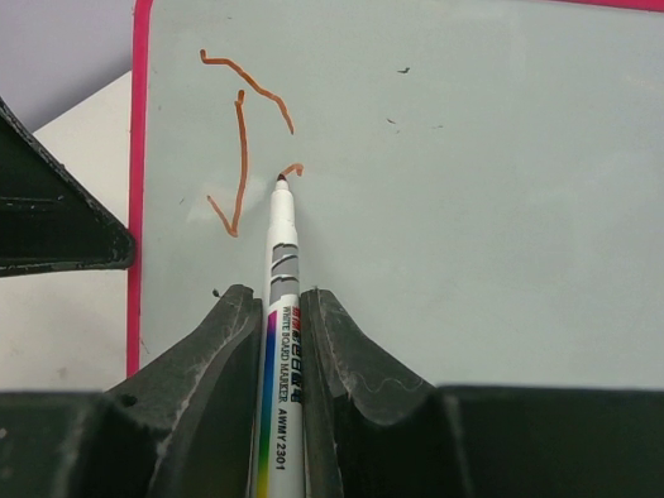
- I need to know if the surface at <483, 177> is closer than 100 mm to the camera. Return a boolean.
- False
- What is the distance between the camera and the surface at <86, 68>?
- 536 mm
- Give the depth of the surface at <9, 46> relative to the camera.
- 458 mm
